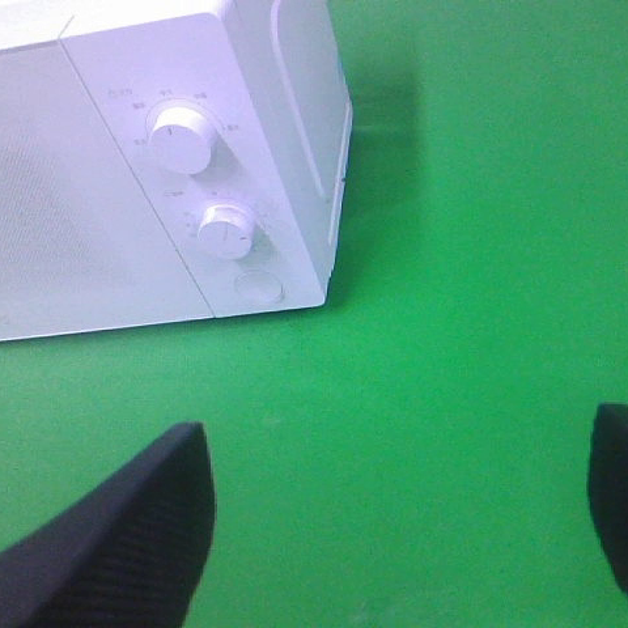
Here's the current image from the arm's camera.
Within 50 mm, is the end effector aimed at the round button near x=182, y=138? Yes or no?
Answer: No.
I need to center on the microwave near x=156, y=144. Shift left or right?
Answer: left
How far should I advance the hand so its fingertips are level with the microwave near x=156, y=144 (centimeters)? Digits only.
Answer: 28.6
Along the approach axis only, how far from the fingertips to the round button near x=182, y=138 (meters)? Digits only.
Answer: 0.285
